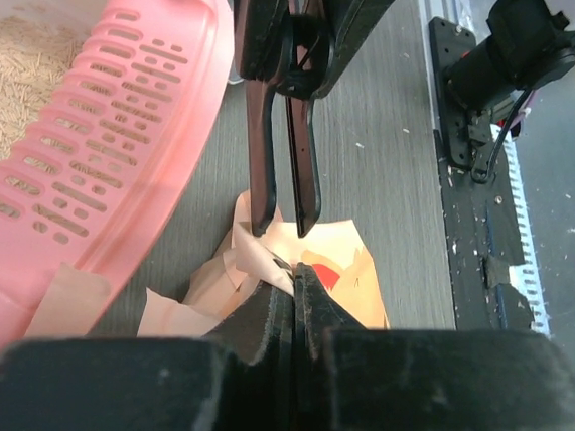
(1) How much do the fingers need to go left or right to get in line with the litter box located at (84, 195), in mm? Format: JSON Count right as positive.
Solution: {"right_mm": -93}
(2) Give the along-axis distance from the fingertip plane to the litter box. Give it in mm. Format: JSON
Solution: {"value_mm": 40}
